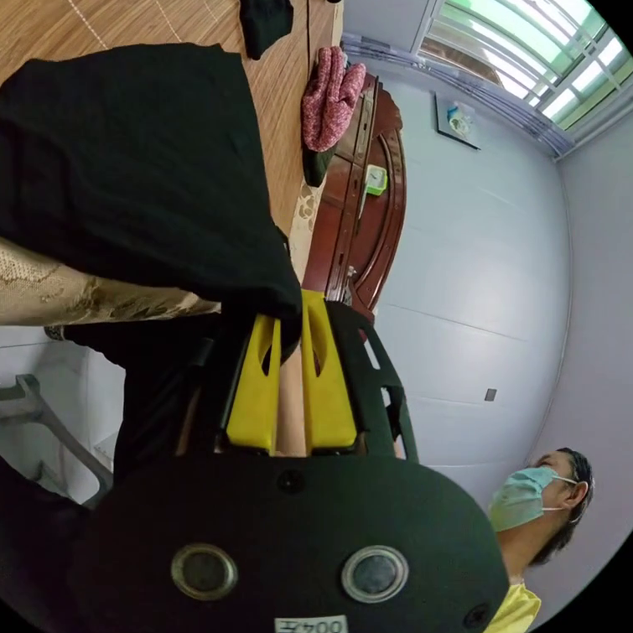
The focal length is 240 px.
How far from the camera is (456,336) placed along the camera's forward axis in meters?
1.734

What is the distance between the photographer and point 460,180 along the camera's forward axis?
167.0 cm

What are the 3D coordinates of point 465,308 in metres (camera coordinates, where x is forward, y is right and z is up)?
(1.723, 1.212, 0.042)

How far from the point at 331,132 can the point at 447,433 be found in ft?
7.489

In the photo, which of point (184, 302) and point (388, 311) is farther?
point (388, 311)

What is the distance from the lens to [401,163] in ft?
5.249

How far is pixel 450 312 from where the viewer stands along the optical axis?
172.3cm

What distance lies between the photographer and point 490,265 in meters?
1.709

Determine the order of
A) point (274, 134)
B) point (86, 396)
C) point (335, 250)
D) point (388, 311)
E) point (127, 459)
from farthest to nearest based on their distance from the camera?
point (388, 311) → point (335, 250) → point (86, 396) → point (274, 134) → point (127, 459)

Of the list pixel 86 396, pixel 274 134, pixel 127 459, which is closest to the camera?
pixel 127 459

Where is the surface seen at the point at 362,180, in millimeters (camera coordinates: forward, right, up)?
(1444, 337, 916)

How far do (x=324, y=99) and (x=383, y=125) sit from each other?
1.328 meters

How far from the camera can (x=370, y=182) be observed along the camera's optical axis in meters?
1.505

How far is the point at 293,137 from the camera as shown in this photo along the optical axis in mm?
696

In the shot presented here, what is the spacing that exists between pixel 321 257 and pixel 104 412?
1.432 m

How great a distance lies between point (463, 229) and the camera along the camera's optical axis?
5.541ft

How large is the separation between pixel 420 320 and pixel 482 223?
3.452 ft

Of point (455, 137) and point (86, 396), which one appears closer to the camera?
point (86, 396)

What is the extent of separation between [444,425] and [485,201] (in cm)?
197.6

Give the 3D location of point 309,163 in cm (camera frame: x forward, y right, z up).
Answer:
(102.1, -1.7, 75.1)

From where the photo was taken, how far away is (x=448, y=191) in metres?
1.671

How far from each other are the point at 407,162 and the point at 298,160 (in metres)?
1.289

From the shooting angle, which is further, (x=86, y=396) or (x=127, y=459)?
(x=86, y=396)
